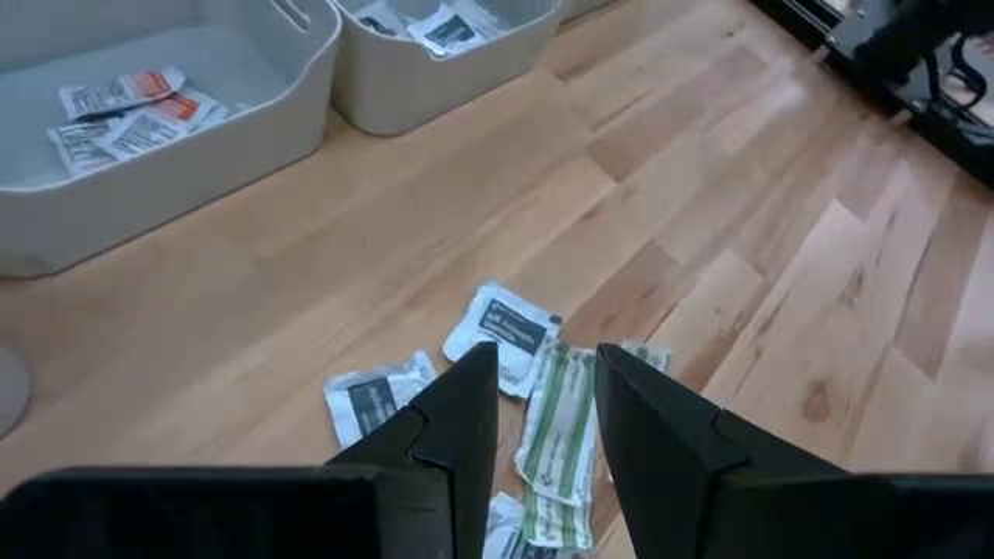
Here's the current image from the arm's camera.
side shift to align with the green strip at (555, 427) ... Right: 1.8 centimeters.
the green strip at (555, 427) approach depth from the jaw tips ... 12.5 centimeters.
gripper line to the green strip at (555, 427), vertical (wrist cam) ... Down: 10.5 centimeters.
